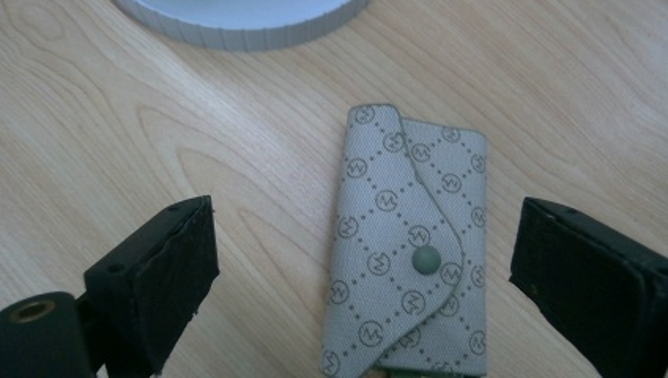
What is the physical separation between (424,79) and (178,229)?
146 mm

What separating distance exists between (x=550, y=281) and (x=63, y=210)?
17.5cm

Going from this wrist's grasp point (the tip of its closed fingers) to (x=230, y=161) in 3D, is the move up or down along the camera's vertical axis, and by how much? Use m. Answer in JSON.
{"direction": "up", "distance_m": 0.019}

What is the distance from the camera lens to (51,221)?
140 millimetres

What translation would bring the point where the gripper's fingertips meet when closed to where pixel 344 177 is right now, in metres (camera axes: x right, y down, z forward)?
(-0.004, -0.011, 0.029)

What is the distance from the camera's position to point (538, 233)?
0.082m

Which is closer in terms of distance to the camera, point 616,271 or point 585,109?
point 616,271

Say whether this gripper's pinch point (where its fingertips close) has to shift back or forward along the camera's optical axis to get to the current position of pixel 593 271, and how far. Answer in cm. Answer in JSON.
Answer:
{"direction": "back", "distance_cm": 4.6}

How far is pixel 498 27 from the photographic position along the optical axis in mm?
191

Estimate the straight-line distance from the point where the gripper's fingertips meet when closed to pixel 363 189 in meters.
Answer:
0.024

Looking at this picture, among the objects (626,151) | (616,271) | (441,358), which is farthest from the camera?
(626,151)

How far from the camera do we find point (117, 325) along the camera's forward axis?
60 mm

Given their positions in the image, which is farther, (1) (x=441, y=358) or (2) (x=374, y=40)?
(2) (x=374, y=40)

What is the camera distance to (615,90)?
0.618 feet

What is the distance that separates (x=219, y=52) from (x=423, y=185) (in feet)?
0.385

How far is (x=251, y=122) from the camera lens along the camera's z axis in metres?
0.161

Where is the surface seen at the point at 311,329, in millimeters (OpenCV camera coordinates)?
(-9, 58, 140)

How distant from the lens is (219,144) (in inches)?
6.16

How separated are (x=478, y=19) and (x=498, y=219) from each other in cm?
11.3

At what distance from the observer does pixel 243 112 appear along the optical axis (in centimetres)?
16.1

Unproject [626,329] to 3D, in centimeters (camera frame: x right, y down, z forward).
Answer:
(5.2, 2.5, 6.0)

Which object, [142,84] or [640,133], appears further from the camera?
[640,133]

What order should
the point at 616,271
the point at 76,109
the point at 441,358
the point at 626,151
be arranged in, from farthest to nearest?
1. the point at 626,151
2. the point at 76,109
3. the point at 441,358
4. the point at 616,271

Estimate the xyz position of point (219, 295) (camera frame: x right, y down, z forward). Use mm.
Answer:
(-47, 44, 140)

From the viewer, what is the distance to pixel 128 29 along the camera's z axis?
16.6 cm

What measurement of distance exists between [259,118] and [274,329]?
0.094m

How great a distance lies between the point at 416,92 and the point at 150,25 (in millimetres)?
136
